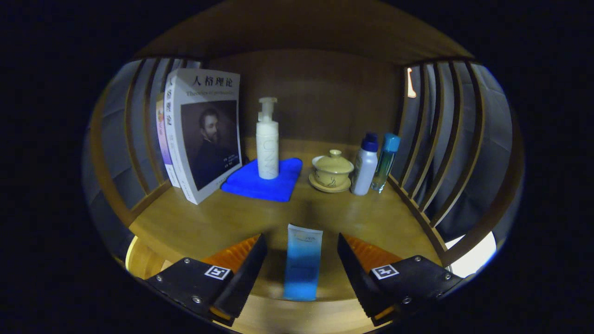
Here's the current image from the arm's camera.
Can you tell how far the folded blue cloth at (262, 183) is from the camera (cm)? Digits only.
27.8

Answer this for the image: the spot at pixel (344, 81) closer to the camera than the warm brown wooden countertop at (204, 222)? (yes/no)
No

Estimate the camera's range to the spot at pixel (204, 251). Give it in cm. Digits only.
14.2

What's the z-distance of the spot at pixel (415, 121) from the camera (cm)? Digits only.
24.4

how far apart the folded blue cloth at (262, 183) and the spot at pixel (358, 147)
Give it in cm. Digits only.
26.3

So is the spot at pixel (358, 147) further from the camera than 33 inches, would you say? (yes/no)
No

